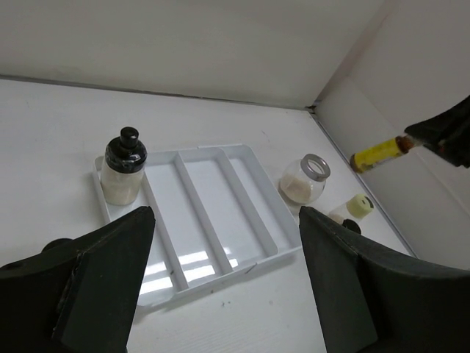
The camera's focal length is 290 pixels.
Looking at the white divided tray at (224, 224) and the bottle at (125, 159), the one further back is the white divided tray.
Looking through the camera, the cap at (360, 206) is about 59.6 centimeters away.
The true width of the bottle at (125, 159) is 5.9 centimeters.
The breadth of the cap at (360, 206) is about 5.4 centimeters.
